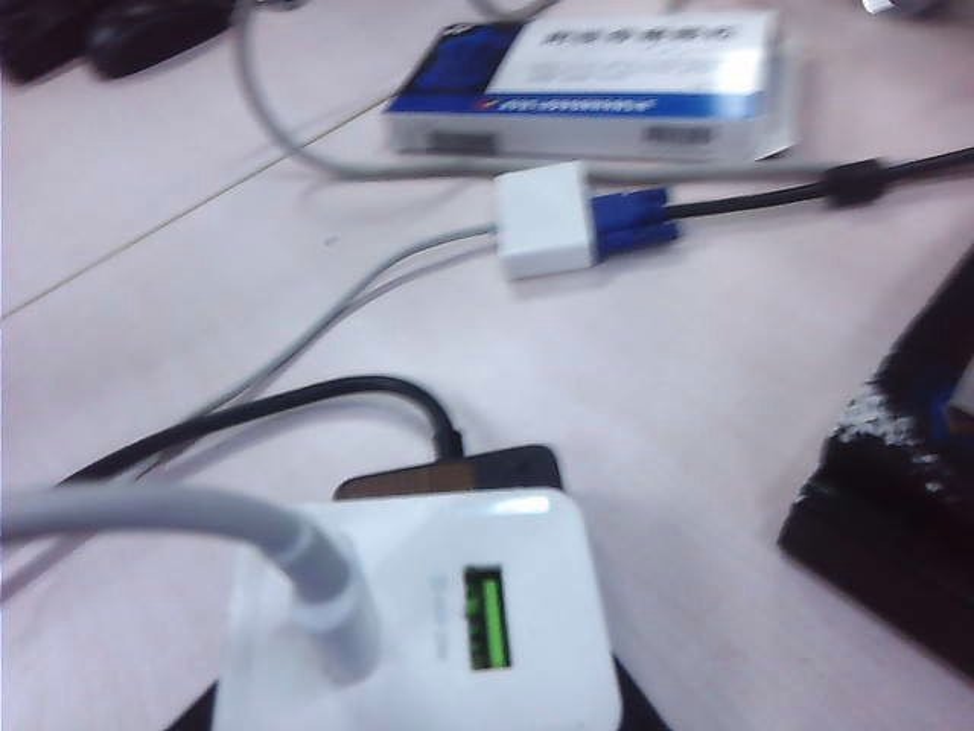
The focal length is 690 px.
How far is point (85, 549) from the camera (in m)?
0.25
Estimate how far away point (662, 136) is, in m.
0.32
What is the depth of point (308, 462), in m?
0.26
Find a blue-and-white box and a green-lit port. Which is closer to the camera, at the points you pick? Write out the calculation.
Blue-and-white box: pixel (677, 84), depth ≈ 33.2 cm
Green-lit port: pixel (481, 579), depth ≈ 8.2 cm
Depths: 8.2 < 33.2
Closer to the camera: green-lit port
